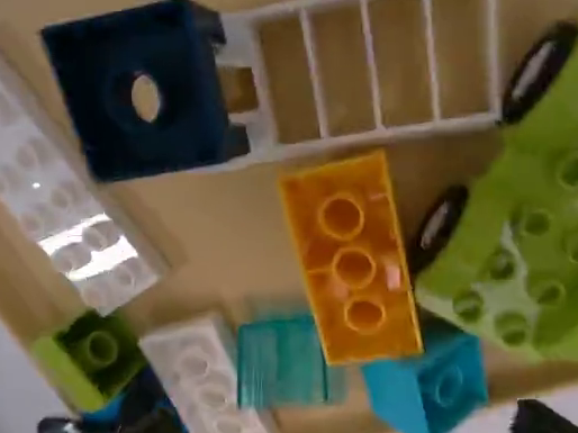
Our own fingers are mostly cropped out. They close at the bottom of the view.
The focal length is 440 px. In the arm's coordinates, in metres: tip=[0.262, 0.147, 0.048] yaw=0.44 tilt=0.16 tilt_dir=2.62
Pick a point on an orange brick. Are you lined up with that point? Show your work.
Orange brick: pixel (354, 263)
Spot straight below the gripper: (362, 326)
Offset right in the image ≈ -0.002 m
Offset up in the image ≈ 0.021 m
Image right, in the arm's axes = (cos(yaw), sin(yaw)) = (cos(0.44), sin(0.44)) = (0.905, 0.426)
Image up, in the arm's axes = (-sin(yaw), cos(yaw)) = (-0.426, 0.905)
Move = offset right * image right + offset up * image up = -0.002 * (0.905, 0.426) + 0.021 * (-0.426, 0.905) = (-0.011, 0.018) m
New position = tip + move = (0.262, 0.147) + (-0.011, 0.018) = (0.251, 0.165) m
Length of the move = sqrt((-0.011)^2 + 0.018^2) = 0.021 m
Lined up (within 0.02 m)? 0.021 >= 0.02, so no
